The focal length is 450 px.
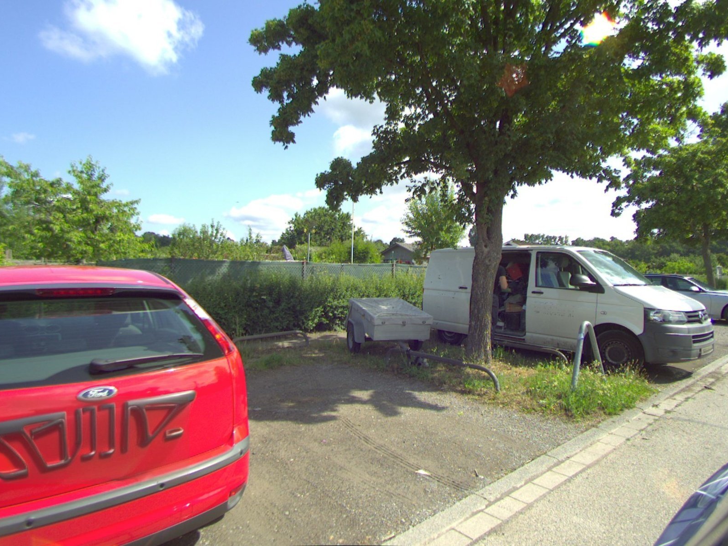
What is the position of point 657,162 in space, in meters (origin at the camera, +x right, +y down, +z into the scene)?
(10.74, -3.89, 16.88)

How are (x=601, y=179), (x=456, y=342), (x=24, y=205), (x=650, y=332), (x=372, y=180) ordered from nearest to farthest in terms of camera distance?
(x=601, y=179) → (x=650, y=332) → (x=372, y=180) → (x=456, y=342) → (x=24, y=205)

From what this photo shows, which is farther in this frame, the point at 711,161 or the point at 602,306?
the point at 711,161

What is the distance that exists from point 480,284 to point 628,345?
223cm

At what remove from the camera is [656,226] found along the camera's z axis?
58.3 ft

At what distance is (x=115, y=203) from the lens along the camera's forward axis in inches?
515

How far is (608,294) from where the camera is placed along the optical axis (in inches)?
267

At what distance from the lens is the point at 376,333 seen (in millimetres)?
7062

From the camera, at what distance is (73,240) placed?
36.2 feet

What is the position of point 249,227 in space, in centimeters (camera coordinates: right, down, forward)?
(-582, -222, 2276)

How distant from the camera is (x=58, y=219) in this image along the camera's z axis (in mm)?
10780

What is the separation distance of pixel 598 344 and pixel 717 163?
42.8ft

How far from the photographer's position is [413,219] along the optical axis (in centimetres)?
1995

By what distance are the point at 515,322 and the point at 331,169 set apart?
4419 millimetres

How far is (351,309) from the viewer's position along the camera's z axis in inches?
328

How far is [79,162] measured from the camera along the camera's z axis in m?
12.9

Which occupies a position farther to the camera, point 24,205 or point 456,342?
point 24,205

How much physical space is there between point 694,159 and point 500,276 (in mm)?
11800

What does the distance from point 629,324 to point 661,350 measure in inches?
19.4

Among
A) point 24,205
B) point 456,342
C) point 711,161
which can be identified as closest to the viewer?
point 456,342

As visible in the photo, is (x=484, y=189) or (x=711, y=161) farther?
(x=711, y=161)

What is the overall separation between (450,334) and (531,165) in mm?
3529

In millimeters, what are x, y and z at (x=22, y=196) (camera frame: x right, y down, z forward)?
(-9629, -2078, 12366)
